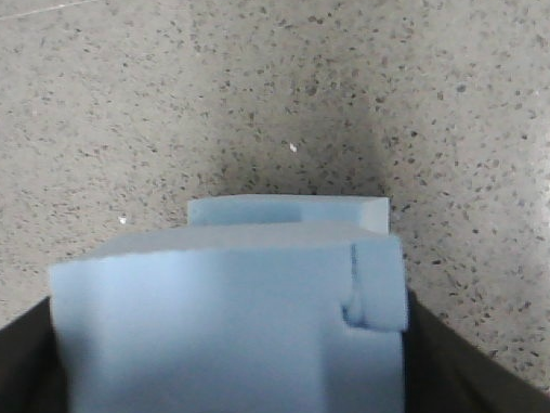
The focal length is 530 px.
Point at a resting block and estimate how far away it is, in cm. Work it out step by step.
Location: (231, 336)
Endpoints: (57, 337), (400, 337)
Size in pixels = 400 − 57 = 343 px
Physical size ≈ 5.8 cm
Depth = focal length × physical size / size in pixels = 530 × 5.8 / 343 = 9.0 cm
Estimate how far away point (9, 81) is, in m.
0.286
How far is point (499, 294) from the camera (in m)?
0.194
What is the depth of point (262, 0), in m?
0.229
